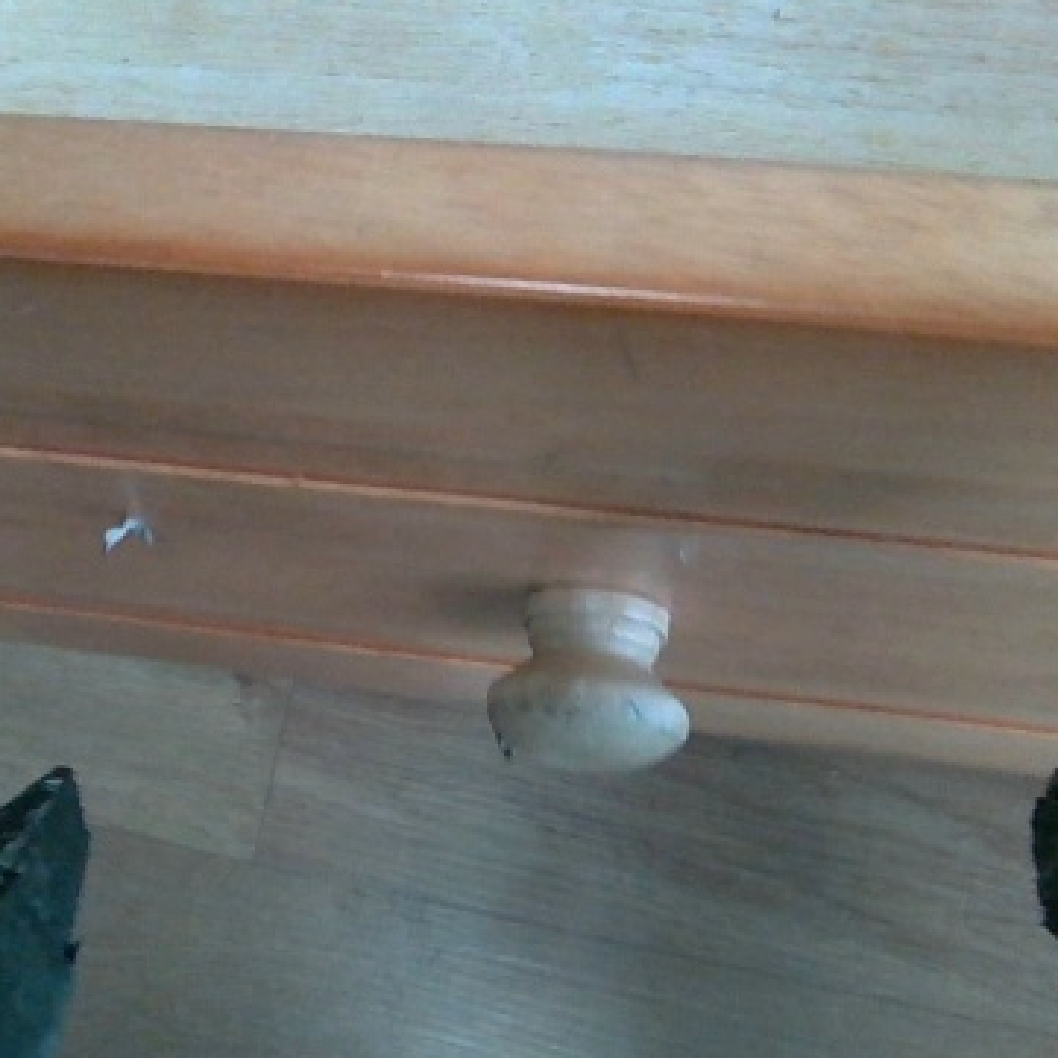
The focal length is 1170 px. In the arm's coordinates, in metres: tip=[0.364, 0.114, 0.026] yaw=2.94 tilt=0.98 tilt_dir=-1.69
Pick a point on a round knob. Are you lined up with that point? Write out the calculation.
Round knob: pixel (590, 684)
Spot straight below the gripper: (578, 1028)
Offset right in the picture ~ 0.006 m
Offset up in the picture ~ 0.021 m
Picture right, in the arm's axes = (cos(yaw), sin(yaw)) = (cos(2.94), sin(2.94)) = (-0.980, 0.200)
Picture up, in the arm's axes = (-sin(yaw), cos(yaw)) = (-0.200, -0.980)
Move = offset right * picture right + offset up * picture up = 0.006 * (-0.980, 0.200) + 0.021 * (-0.200, -0.980) = (-0.010, -0.019) m
New position = tip + move = (0.364, 0.114) + (-0.010, -0.019) = (0.354, 0.095) m
Distance to move = sqrt((-0.010)**2 + (-0.019)**2) = 0.021 m
Lined up (within 0.02 m)? 0.021 >= 0.02, so no
